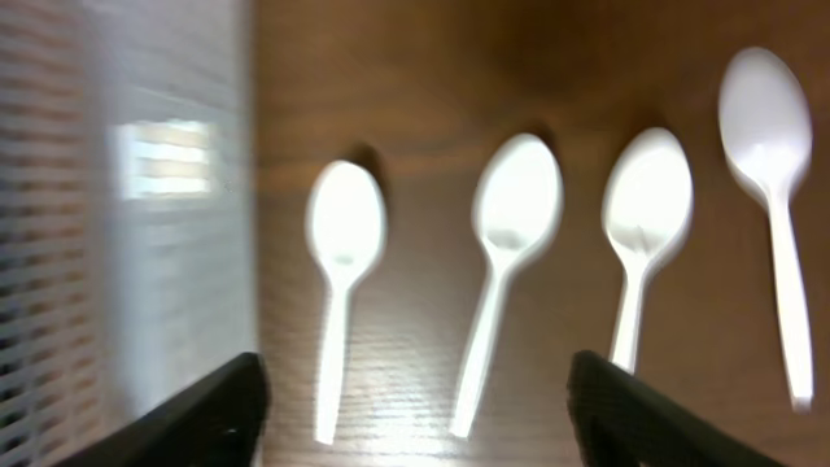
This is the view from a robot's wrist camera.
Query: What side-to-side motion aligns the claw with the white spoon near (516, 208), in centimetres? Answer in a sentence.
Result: The arm's lateral step to align the jaws with the white spoon near (516, 208) is 5.4 cm to the right.
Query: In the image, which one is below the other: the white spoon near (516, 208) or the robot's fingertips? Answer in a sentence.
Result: In the image, the robot's fingertips are below the white spoon near (516, 208).
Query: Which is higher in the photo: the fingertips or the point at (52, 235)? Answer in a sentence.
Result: In the photo, the point at (52, 235) appears higher than the fingertips.
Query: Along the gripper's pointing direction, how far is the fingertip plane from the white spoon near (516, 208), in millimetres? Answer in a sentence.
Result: Along where the gripper points, the separation between its tips and the white spoon near (516, 208) is 135 mm.
